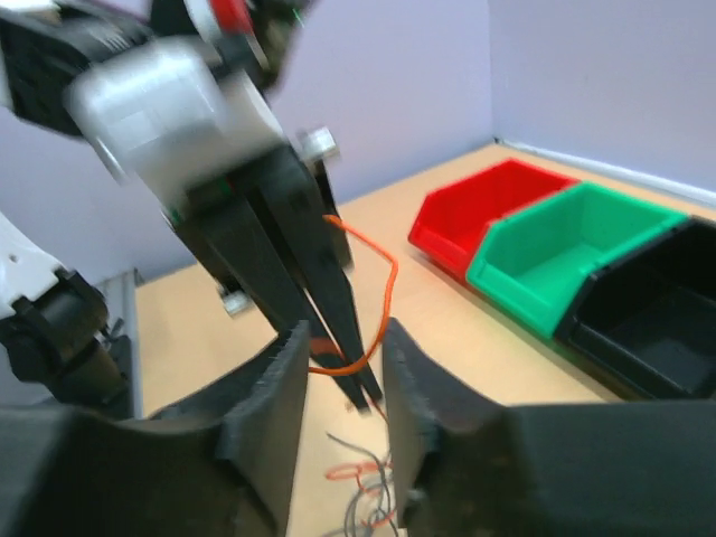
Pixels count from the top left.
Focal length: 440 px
what depth is the black plastic bin seen at <640, 318> at
[m]
Answer: Close to 0.420 m.
Looking down from my wrist, is the black plastic bin seen at <640, 318> off to my left? (Y/N)
Answer: N.
from the fingertips, is the green plastic bin seen at <535, 257> under 0.9 m away
(Y/N)
Answer: Y.
